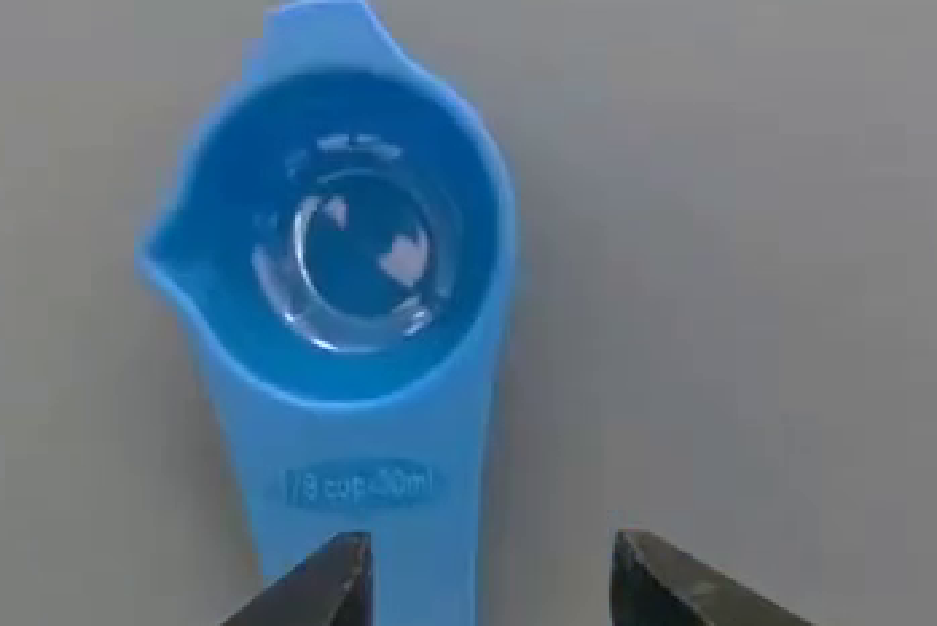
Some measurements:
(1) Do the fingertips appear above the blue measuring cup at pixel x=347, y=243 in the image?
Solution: No
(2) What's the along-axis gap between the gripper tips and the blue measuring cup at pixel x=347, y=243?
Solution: Around 0.051 meters
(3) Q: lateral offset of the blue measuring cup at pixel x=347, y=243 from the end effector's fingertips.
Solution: 0.025 meters to the left
